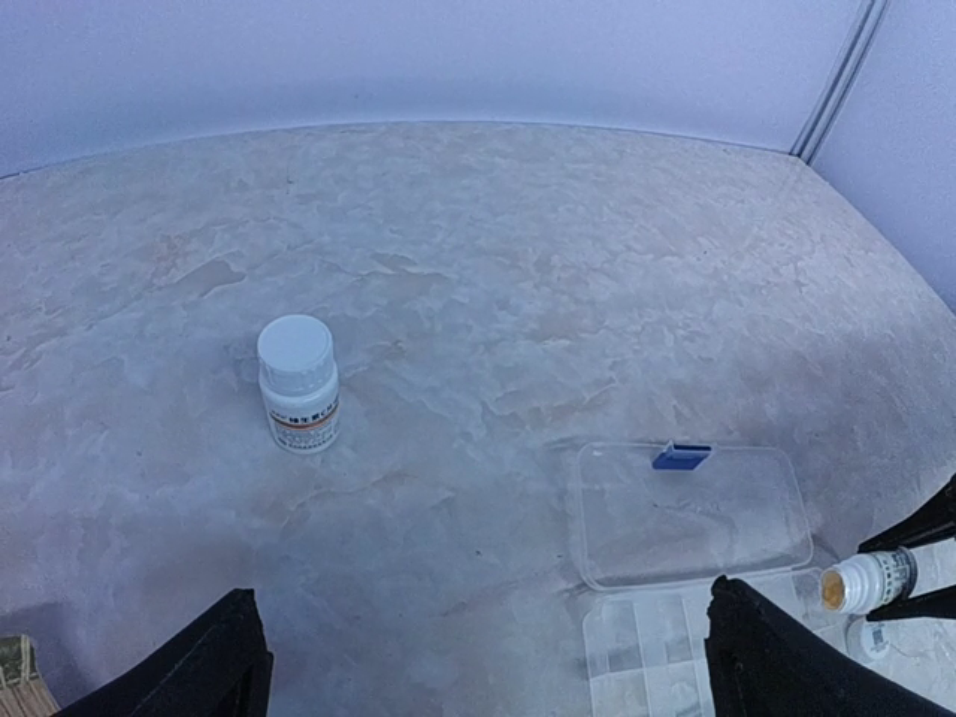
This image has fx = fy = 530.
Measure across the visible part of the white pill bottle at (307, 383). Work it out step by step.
True size ≈ 3.1 cm
Endpoints: (260, 386), (338, 382)
Size in pixels = √((338 − 260)² + (386 − 382)²) = 78 px
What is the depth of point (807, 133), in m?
0.685
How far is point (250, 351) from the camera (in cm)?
25.3
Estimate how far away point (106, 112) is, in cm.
35.6
